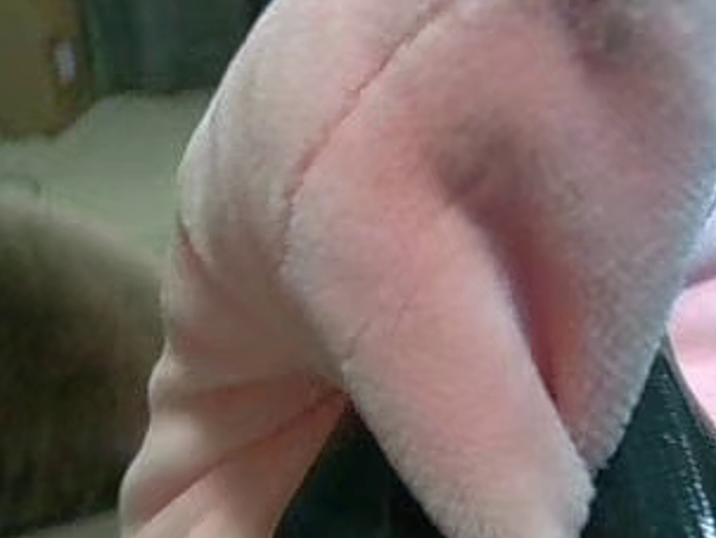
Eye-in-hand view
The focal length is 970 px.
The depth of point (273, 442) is 122 mm.
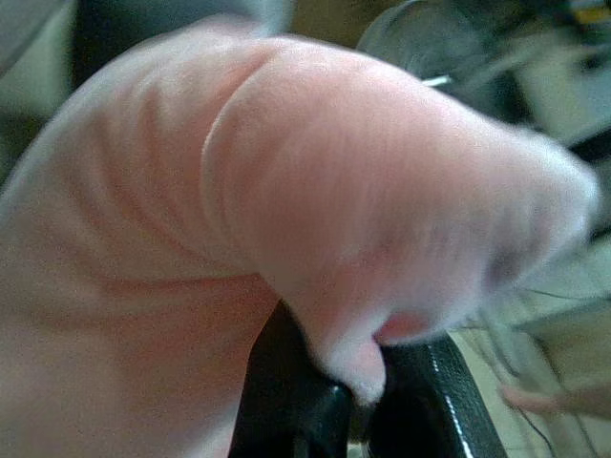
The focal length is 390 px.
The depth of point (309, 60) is 68 mm.
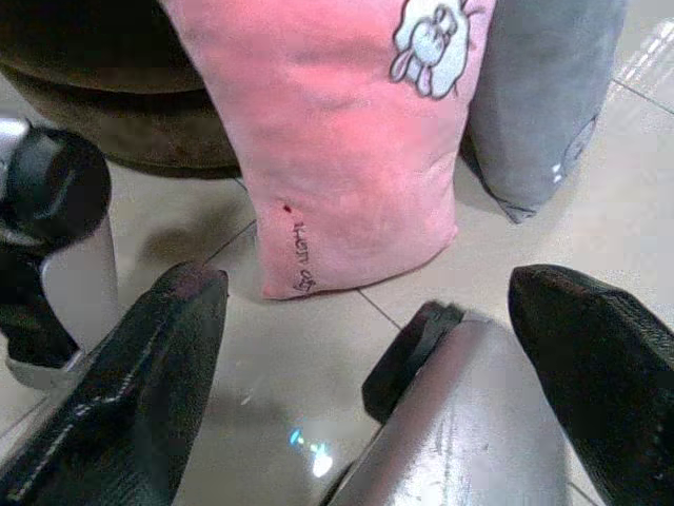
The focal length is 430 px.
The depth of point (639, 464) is 65 mm.
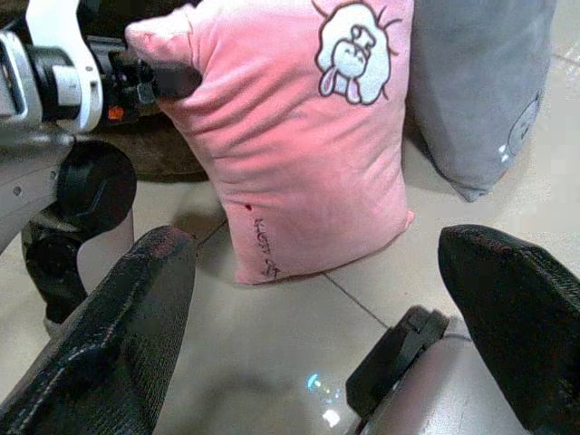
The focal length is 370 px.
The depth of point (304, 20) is 293 mm.
